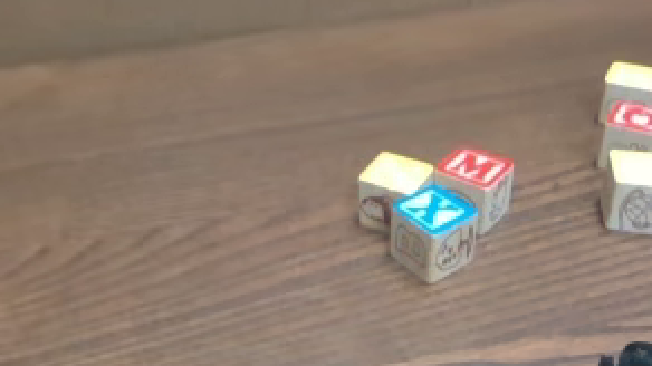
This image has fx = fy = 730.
Prompt: Estimate, in the real 3D scene, the distance from the spot at pixel (41, 119) to the spot at pixel (496, 101). Round it. Reply in plain English.
Response: That's roughly 32 centimetres.

Prompt: distance from camera to the spot at pixel (157, 188)? Round it. Reply in plain English.
Response: It's about 43 centimetres away.

Prompt: Give me the depth of the spot at pixel (496, 101). Round it. Reply in plain English.
Response: It's about 51 centimetres away.

Prompt: Give me the range from the camera to the spot at pixel (10, 21). Round it. Reply in plain English.
Response: Roughly 57 centimetres.

Prompt: depth from camera for the spot at pixel (213, 233)
Round it. Reply in plain English.
Response: Approximately 39 centimetres.

Prompt: How far away from the viewer does the spot at pixel (253, 286) sit? Round it. Reply in plain English.
Response: Close to 36 centimetres.

